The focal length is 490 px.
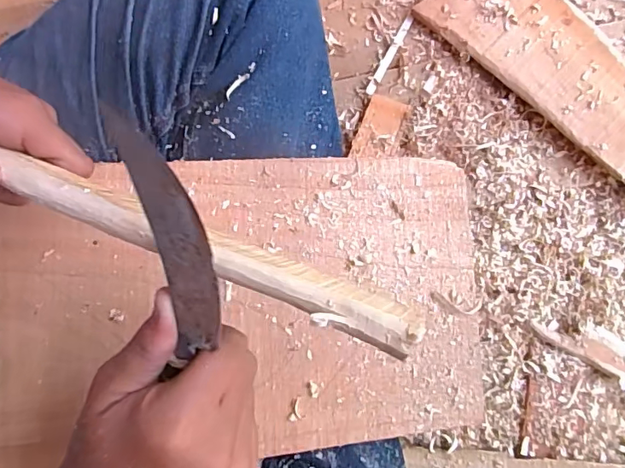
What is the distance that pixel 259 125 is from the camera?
1.135 feet

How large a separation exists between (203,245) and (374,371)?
212 millimetres

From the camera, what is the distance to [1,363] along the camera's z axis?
324mm

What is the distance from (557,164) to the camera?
0.515 metres

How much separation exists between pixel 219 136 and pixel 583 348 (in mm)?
405

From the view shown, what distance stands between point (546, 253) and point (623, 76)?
0.205m

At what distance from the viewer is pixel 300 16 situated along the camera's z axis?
33.2 cm

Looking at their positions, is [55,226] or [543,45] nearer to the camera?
[55,226]

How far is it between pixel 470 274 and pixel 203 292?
232 mm

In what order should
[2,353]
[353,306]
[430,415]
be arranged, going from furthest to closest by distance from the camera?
1. [430,415]
2. [2,353]
3. [353,306]

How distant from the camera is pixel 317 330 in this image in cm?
34.9

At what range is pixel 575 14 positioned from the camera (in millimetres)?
504

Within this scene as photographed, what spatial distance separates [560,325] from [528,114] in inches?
9.00

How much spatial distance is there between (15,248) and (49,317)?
4.8 cm

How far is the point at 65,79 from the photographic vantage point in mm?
343

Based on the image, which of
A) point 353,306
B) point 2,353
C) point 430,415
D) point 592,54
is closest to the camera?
point 353,306

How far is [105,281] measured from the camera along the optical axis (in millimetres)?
331

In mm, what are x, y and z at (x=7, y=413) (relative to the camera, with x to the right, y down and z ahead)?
(-186, 108, 327)

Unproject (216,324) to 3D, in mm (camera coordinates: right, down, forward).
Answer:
(-38, 36, 206)

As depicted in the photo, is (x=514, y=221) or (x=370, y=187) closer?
(x=370, y=187)

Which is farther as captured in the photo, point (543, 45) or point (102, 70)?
point (543, 45)

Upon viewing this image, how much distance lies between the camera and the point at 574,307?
0.502m

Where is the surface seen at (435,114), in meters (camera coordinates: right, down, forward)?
(0.138, -0.135, 0.532)
